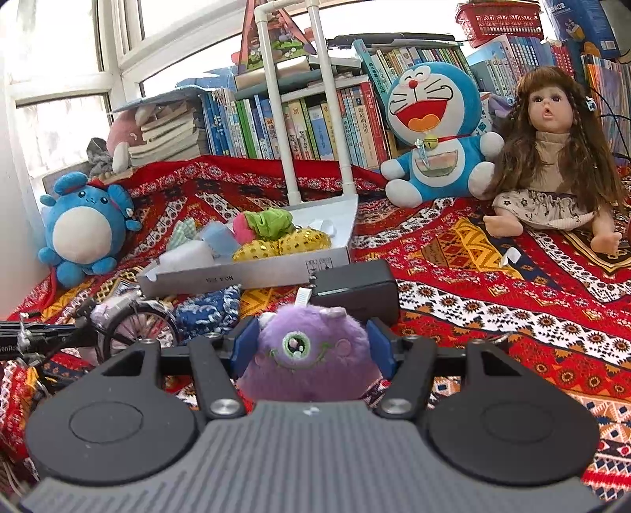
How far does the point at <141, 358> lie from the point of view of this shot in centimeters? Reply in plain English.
About 7.8 cm.
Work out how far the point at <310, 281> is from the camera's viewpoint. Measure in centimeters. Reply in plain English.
Somewhere near 30.1 cm.
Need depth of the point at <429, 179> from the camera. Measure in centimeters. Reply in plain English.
Roughly 42.9 cm from the viewpoint.
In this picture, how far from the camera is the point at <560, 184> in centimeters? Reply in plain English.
25.7 cm.
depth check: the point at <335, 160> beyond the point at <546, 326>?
Yes
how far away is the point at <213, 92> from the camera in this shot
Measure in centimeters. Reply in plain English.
The point at <213, 92> sits about 50.7 cm away.
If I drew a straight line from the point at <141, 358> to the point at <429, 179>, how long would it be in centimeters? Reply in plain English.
Just about 45.1 cm.
